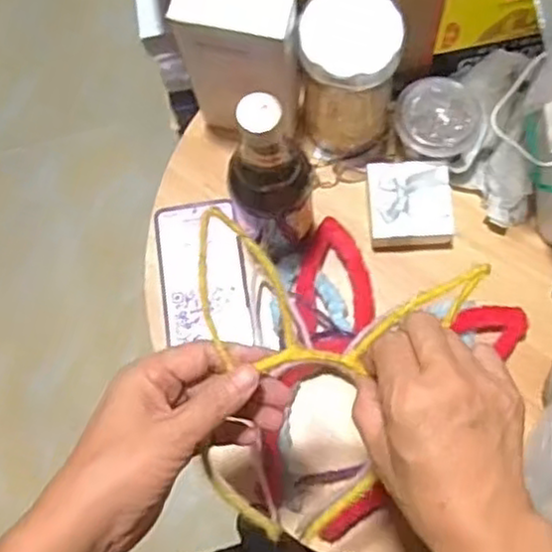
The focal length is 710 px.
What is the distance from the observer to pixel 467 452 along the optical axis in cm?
34.2

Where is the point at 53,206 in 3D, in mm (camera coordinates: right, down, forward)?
(-427, -136, 1391)

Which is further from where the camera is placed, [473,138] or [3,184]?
[3,184]

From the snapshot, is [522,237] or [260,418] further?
[522,237]

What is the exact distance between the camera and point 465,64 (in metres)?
0.667

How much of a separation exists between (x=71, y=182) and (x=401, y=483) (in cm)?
117.0

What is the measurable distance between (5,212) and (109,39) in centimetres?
39.7

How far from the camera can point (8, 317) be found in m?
1.374

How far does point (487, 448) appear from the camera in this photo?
13.63 inches

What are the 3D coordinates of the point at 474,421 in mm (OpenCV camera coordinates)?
(98, 71, 346)

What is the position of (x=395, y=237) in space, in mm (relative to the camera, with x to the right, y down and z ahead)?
(110, -35, 643)

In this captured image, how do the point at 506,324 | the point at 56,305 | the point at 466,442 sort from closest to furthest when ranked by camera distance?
the point at 466,442 < the point at 506,324 < the point at 56,305

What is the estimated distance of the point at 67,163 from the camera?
140.2 cm

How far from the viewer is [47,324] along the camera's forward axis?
4.526 feet

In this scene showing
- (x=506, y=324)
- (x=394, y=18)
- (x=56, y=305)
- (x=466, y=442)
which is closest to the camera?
(x=466, y=442)

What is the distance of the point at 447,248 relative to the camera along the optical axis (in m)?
0.668

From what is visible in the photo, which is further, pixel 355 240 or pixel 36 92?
pixel 36 92

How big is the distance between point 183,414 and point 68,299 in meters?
1.075

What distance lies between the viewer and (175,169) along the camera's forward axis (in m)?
0.703

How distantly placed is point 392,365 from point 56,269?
1129mm

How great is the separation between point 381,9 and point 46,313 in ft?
3.333

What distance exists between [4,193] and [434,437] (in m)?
1.259

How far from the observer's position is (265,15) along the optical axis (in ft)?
1.732
